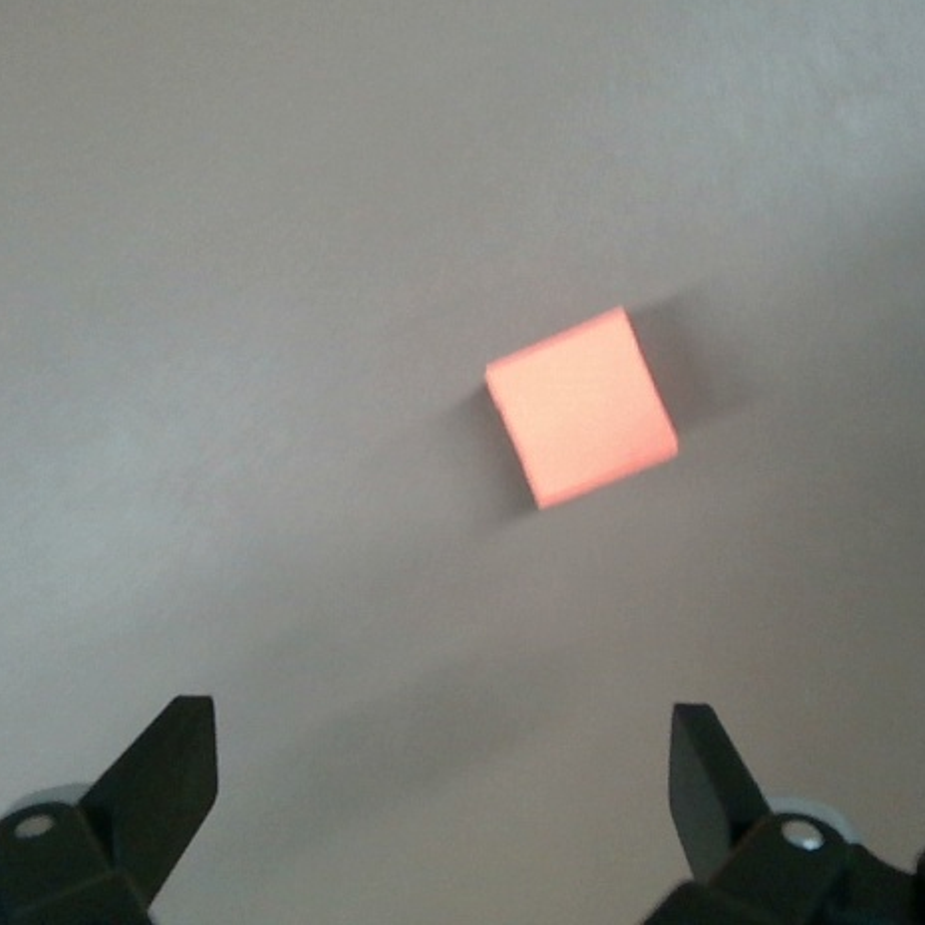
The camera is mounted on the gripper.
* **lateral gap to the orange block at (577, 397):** Right 4 cm.
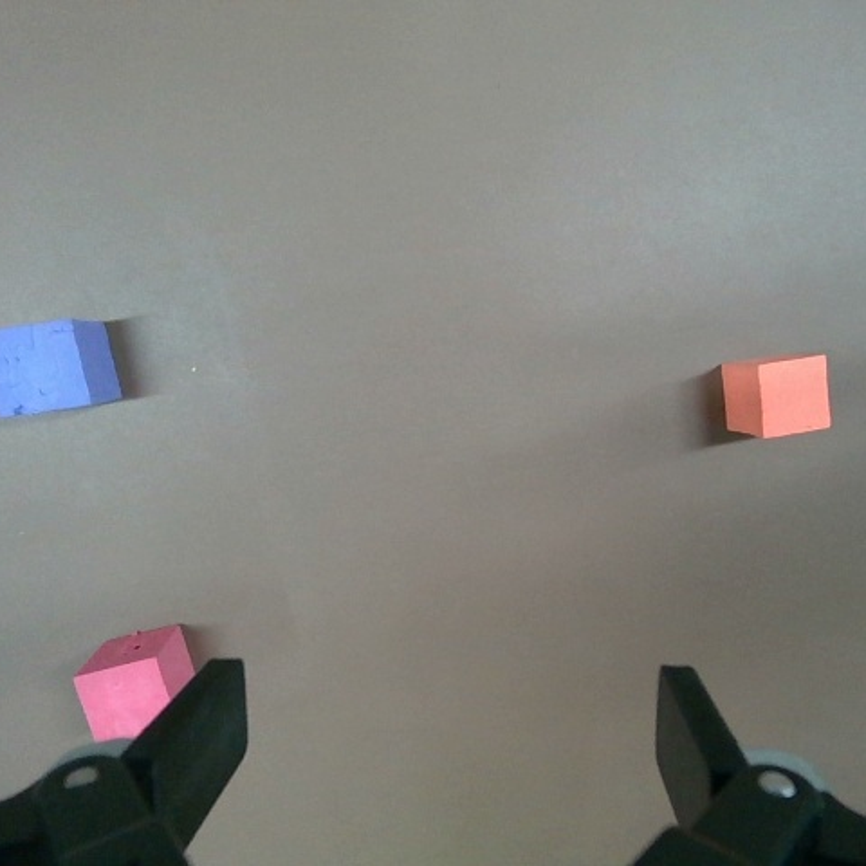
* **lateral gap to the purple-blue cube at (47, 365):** Left 29 cm.
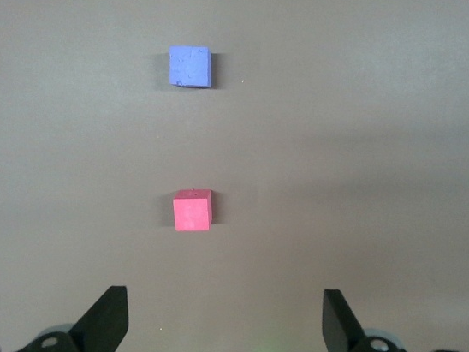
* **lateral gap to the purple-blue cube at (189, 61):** Left 8 cm.
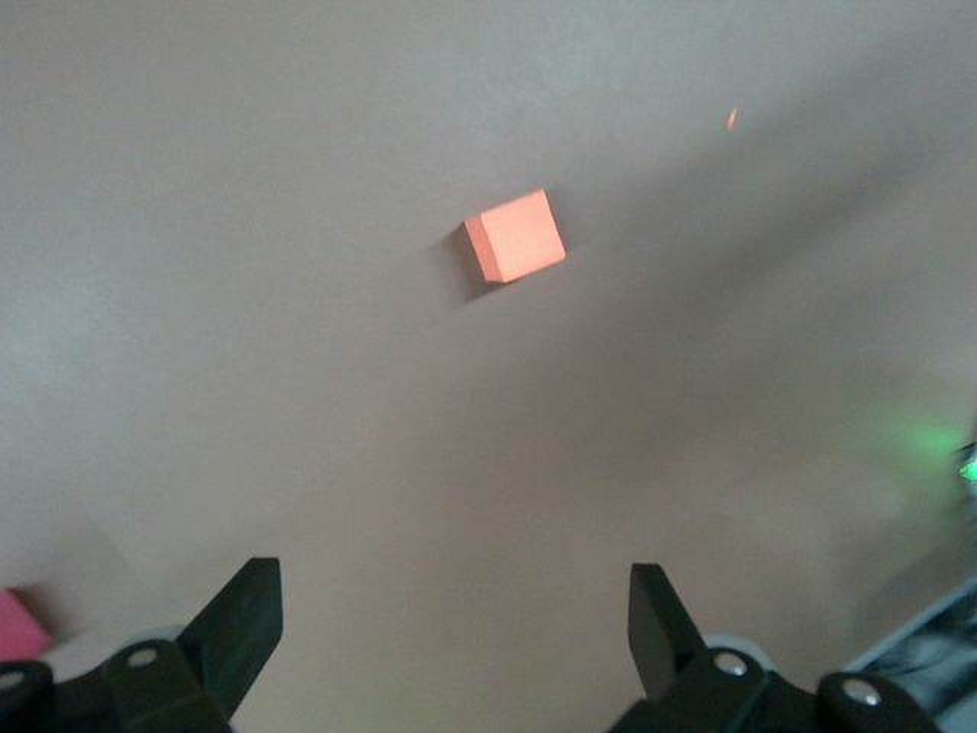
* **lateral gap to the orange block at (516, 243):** Right 3 cm.
